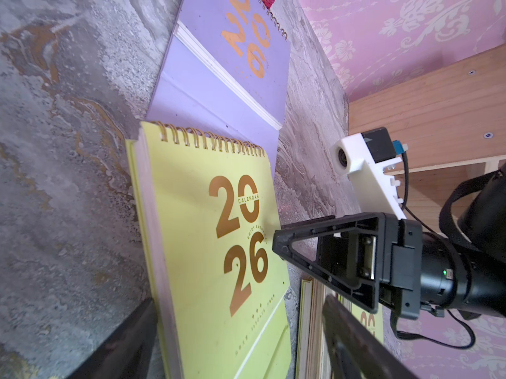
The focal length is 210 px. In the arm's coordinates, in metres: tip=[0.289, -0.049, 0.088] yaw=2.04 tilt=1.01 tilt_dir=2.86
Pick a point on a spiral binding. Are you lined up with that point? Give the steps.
Spiral binding: pixel (246, 147)
Spot straight below the gripper: (204, 294)
Offset right in the image ≈ 0.062 m
Offset up in the image ≈ 0.100 m
Image right, in the arm's axes = (cos(yaw), sin(yaw)) = (cos(2.04), sin(2.04)) = (-0.452, 0.892)
Image up, in the arm's axes = (-sin(yaw), cos(yaw)) = (-0.892, -0.452)
Move = offset right × image right + offset up × image up = 0.062 × (-0.452, 0.892) + 0.100 × (-0.892, -0.452) = (-0.117, 0.010) m
Goal = tip + move = (0.289, -0.049) + (-0.117, 0.010) = (0.172, -0.039) m
Distance to move = √((-0.117)² + 0.010²) = 0.117 m
Lined up (within 0.02 m)? 0.117 ≥ 0.02, so no
